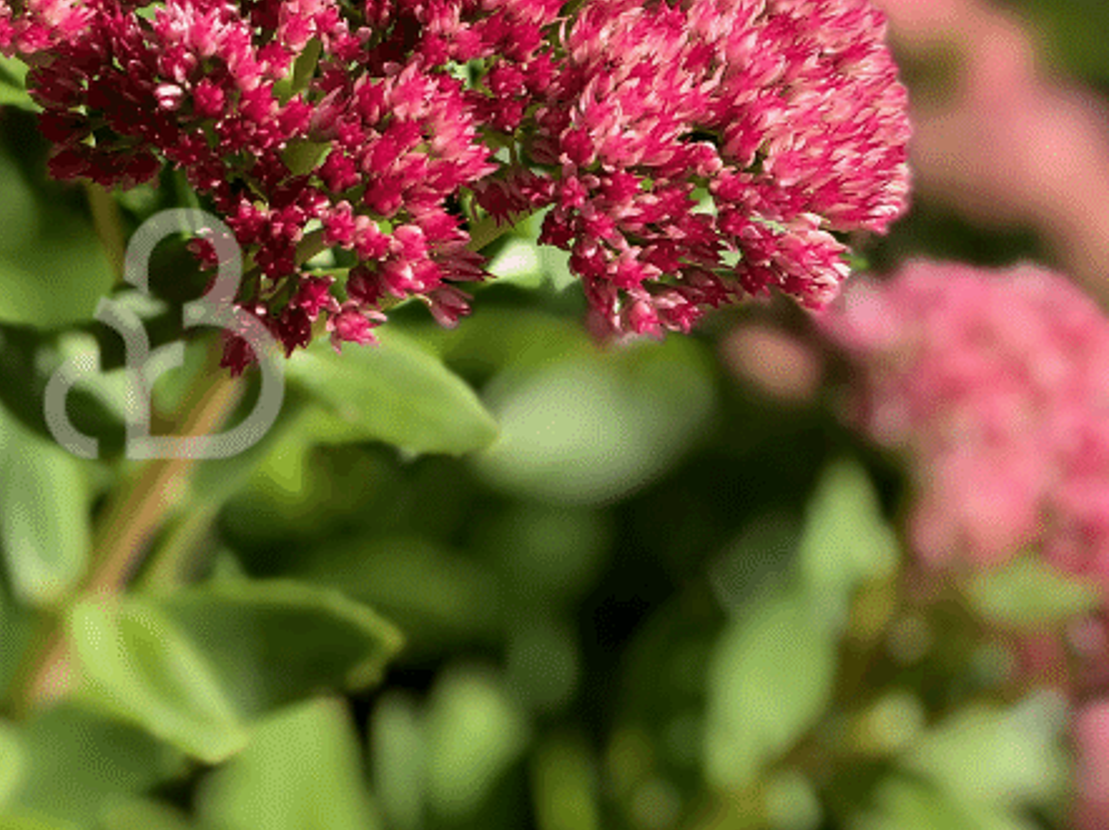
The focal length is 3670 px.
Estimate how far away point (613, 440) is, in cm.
43.8
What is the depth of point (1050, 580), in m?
0.428
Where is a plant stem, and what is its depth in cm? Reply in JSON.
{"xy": [126, 535], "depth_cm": 35.1}
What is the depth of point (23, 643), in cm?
37.4
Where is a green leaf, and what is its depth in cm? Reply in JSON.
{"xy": [222, 655], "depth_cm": 35.2}
